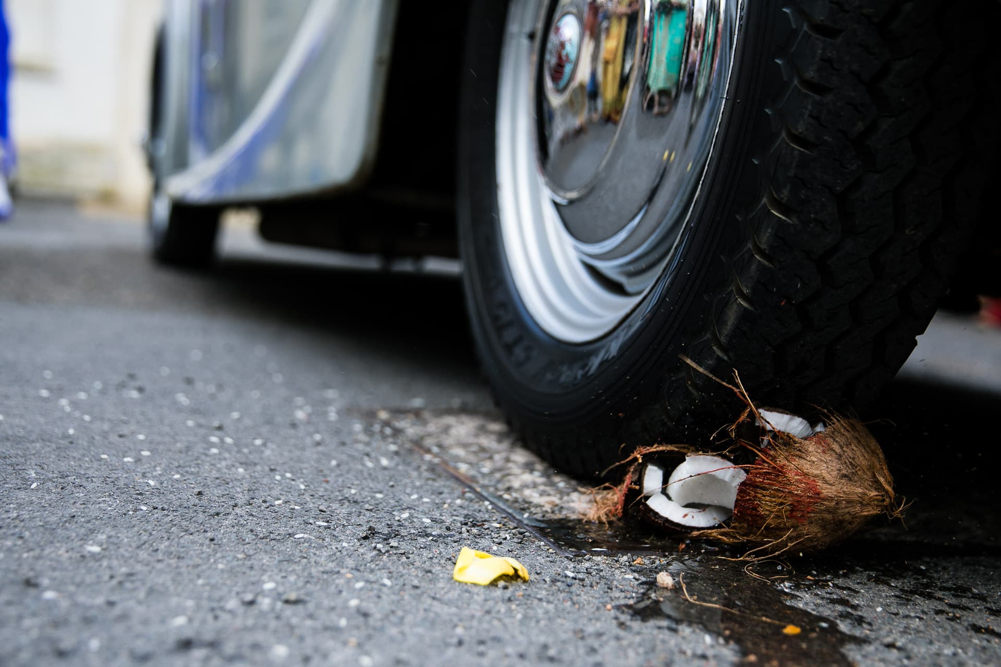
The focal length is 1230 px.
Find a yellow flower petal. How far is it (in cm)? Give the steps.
Pixel: (485, 567)
Opposite edges: (455, 566), (527, 571)
Apparent size = √((527 − 455)² + (571 − 566)²) = 72 px
Actual size ≈ 4.7 cm
Depth = focal length × actual size / apparent size = 1230 × 4.7 / 72 = 80.3 cm
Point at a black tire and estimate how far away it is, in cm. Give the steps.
Pixel: (166, 214)
Opposite edges: (160, 26), (188, 266)
Apparent size = √((188 − 160)² + (266 − 26)²) = 242 px
Actual size ≈ 48.7 cm
Depth = focal length × actual size / apparent size = 1230 × 48.7 / 242 = 247.5 cm
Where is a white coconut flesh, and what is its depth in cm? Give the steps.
Pixel: (694, 491)
Opposite edges: (644, 494), (739, 485)
Apparent size = √((739 − 644)² + (494 − 485)²) = 95 px
Actual size ≈ 6.8 cm
Depth = focal length × actual size / apparent size = 1230 × 6.8 / 95 = 88.0 cm
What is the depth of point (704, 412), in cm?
85.4
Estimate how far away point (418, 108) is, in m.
1.28
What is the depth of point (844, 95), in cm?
78.0
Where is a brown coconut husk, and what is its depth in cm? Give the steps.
Pixel: (784, 483)
Opposite edges: (598, 489), (892, 483)
Apparent size = √((892 − 598)² + (489 − 483)²) = 294 px
Actual size ≈ 20.2 cm
Depth = focal length × actual size / apparent size = 1230 × 20.2 / 294 = 84.5 cm
